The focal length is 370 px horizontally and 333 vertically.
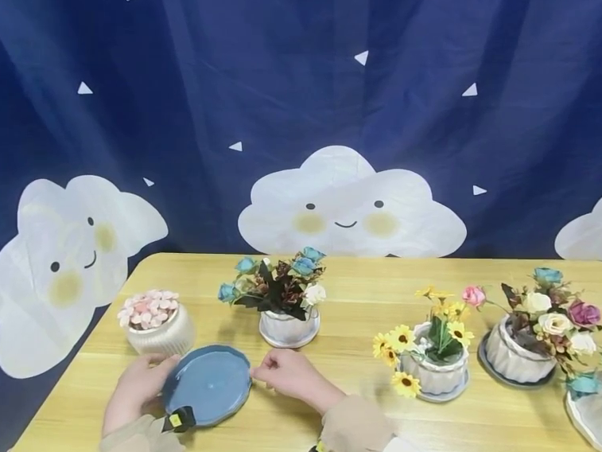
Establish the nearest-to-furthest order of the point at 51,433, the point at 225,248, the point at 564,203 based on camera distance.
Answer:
the point at 51,433 → the point at 564,203 → the point at 225,248

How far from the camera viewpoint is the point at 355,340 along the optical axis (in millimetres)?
635

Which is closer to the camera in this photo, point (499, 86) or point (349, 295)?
point (499, 86)

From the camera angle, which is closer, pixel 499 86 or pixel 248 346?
pixel 499 86

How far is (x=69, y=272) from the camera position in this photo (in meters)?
0.643

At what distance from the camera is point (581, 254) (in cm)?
71.3

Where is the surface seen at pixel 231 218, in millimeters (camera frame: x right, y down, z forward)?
(-144, -18, 778)

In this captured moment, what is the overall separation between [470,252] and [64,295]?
2.451 ft

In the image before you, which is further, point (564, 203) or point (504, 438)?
point (564, 203)

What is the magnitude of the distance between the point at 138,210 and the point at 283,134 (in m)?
0.413

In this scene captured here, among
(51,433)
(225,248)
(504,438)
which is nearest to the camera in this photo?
(504,438)

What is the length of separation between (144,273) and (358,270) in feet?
1.507

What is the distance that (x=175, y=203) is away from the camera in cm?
77.7

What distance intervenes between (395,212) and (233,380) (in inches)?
17.15

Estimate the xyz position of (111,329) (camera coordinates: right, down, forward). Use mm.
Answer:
(-347, 211, 705)

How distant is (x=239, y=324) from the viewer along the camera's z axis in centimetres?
69.1

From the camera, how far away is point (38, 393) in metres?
0.592

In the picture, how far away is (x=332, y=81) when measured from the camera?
1.824 ft

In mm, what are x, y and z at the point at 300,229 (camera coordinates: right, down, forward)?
(-1, 7, 773)

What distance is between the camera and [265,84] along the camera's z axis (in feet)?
1.874

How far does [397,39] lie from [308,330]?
524 mm

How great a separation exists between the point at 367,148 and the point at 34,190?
524 millimetres

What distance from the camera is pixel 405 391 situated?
17.50 inches
